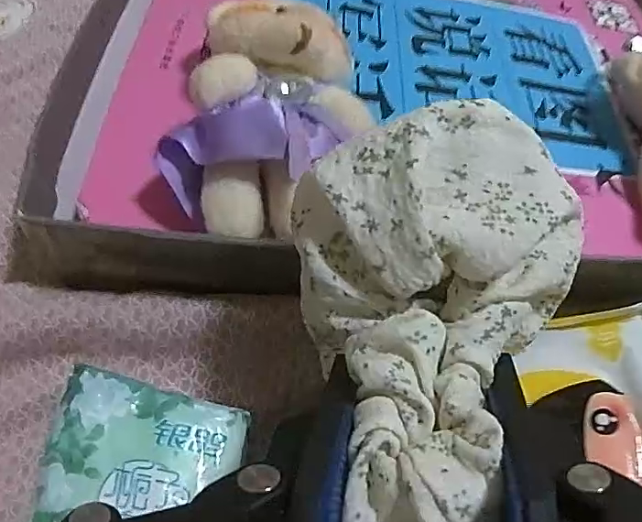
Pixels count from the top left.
[request] What's the length of the vector from pixel (103, 76) to pixel (399, 426) in centimeters? Number only.
[reply] 17.8
[request] Tell me if pixel (8, 104) is farther away than pixel (26, 397).
[reply] yep
[request] Taking depth into account, what's the distance between pixel (26, 397) and pixel (96, 262) in centimeters? Number only.
[reply] 4.8
[request] What's the distance to pixel (104, 380) from the camera position in centimeters? Number only.
[reply] 14.1
